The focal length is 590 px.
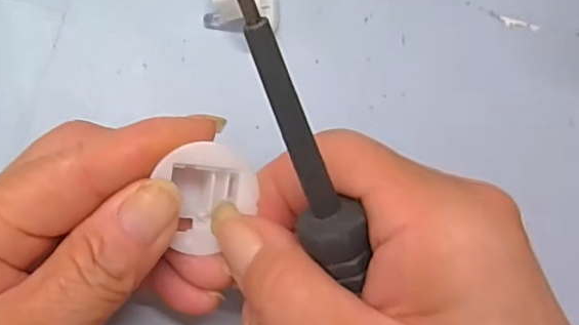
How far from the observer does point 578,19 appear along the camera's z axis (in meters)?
0.251

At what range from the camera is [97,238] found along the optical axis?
0.497ft

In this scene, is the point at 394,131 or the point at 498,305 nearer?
the point at 498,305

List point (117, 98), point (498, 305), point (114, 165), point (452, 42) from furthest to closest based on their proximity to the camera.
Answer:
point (452, 42)
point (117, 98)
point (114, 165)
point (498, 305)

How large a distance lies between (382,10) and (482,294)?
0.134m

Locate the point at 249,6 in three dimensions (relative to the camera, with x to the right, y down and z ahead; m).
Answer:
(-0.009, -0.033, 0.124)

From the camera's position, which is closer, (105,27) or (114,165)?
(114,165)

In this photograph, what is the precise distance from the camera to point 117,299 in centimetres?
15.2

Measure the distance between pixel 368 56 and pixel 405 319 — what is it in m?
0.117

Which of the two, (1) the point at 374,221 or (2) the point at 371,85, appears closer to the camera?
(1) the point at 374,221

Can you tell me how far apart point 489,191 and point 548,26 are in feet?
0.436

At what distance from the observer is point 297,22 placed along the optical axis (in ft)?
0.751

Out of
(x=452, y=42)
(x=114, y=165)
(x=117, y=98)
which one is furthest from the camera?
(x=452, y=42)

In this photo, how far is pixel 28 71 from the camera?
0.676 ft

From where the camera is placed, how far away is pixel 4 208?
0.467 ft

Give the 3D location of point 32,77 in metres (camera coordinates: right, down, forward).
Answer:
(-0.096, -0.032, 0.206)

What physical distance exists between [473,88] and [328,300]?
0.413ft

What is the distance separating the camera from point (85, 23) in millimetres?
211

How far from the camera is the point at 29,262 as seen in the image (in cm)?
14.7

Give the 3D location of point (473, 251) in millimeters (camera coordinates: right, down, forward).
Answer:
(37, 18, 136)

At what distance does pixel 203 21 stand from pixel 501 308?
14.1 centimetres

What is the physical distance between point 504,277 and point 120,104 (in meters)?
0.140

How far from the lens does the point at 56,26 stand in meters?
0.209
